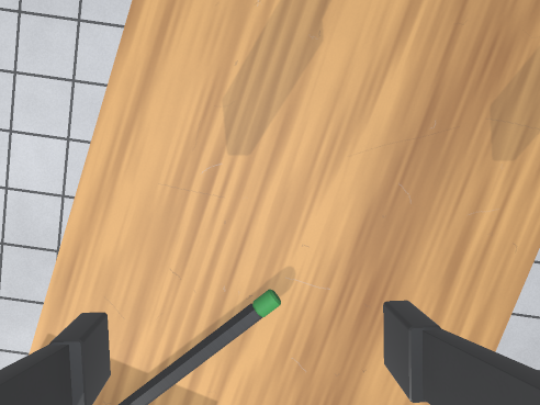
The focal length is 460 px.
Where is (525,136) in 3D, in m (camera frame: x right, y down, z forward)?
(0.110, -0.029, 0.203)

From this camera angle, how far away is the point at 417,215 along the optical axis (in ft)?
0.679

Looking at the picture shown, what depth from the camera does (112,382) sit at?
21.4cm

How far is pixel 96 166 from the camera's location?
0.654 ft

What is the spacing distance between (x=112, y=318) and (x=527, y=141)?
0.657 ft

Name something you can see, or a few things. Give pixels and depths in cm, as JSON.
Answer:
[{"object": "pencil", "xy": [188, 362], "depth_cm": 20.5}]

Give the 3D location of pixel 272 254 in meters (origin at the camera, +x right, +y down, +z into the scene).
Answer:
(0.001, 0.023, 0.207)

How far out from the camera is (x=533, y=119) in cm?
20.2

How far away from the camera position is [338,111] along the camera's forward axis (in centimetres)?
19.9

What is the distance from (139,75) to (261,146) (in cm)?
6.1

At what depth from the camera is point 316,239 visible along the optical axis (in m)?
0.207

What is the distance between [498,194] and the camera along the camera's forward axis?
0.678ft

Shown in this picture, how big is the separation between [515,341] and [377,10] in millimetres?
161

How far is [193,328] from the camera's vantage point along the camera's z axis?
0.693 feet

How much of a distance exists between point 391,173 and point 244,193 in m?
0.065
